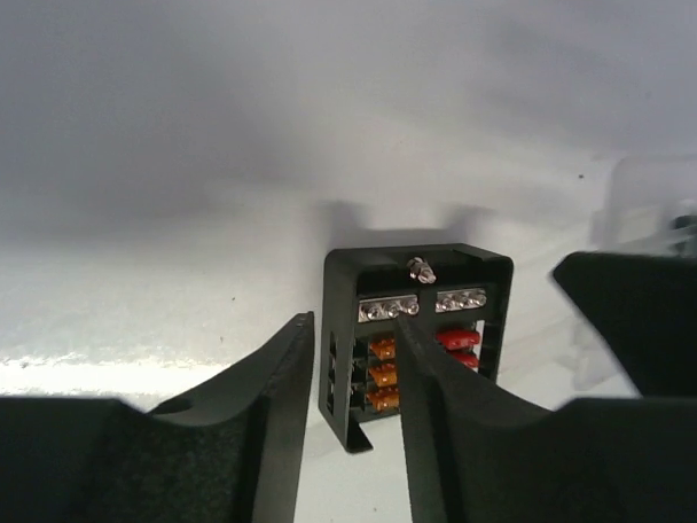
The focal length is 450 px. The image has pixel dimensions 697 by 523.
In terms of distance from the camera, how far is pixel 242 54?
17.2cm

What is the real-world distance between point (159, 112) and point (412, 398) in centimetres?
13.4

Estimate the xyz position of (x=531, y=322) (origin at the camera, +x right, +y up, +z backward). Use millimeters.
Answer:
(114, -38, -277)

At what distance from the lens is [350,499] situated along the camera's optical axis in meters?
0.25

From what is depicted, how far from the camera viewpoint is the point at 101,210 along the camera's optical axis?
0.542 ft

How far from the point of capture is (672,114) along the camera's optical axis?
287 millimetres

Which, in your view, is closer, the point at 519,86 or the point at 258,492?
the point at 258,492

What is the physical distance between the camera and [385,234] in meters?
0.22

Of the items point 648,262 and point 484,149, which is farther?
point 484,149

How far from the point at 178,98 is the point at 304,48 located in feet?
0.17

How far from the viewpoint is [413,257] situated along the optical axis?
206 mm

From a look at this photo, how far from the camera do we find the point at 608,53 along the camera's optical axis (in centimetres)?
25.0

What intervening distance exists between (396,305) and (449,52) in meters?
0.12

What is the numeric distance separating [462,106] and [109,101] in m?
0.15

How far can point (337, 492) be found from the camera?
0.24 meters

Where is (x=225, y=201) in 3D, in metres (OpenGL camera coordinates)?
(-0.049, 0.024, -0.182)

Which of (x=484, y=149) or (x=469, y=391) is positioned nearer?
(x=469, y=391)

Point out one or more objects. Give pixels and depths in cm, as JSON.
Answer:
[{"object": "fuse box", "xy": [446, 321], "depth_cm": 20.4}]
